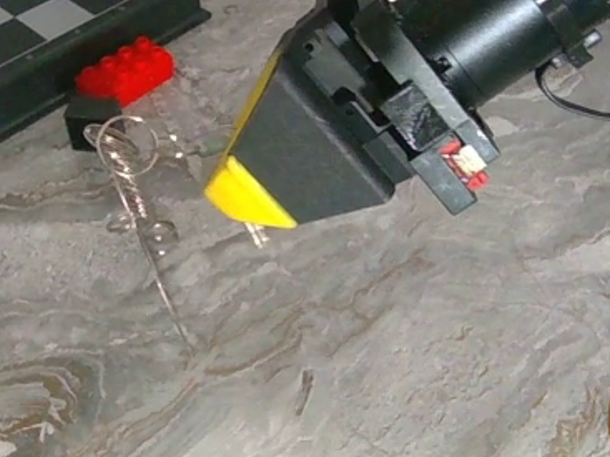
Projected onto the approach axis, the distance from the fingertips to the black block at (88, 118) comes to 305 millimetres.
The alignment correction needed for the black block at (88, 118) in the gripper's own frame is 118 millimetres left and 82 millimetres down.
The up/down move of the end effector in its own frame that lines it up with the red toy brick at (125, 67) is 68 millimetres down.
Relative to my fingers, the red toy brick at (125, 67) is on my left.
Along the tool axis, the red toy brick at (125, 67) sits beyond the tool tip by 365 millimetres.
